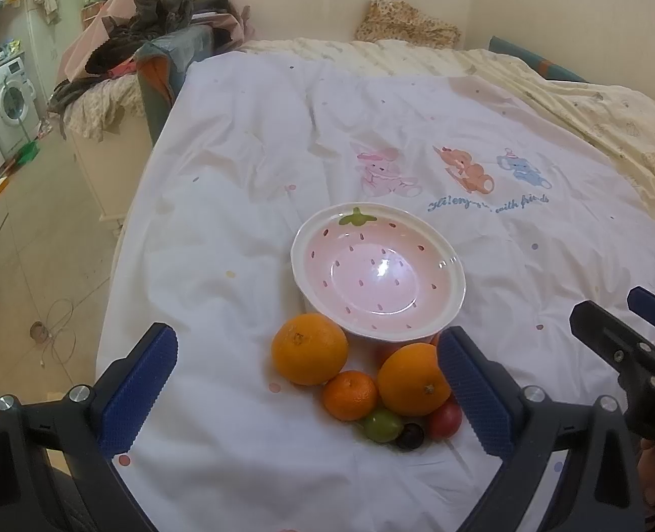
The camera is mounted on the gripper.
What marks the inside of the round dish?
It has small red seed-like marks scattered over pink.
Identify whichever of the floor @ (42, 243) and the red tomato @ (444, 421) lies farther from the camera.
The floor is the more distant one.
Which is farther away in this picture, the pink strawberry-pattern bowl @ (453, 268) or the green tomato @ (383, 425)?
The pink strawberry-pattern bowl is the farther one.
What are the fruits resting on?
A white printed sheet
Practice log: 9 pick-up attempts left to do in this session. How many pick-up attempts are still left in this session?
There are 9 pick-up attempts left.
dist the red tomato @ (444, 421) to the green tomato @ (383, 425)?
Best guess: 5.2 centimetres.
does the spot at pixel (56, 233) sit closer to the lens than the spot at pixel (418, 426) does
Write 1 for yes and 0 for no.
0
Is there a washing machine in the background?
Yes, at the far left
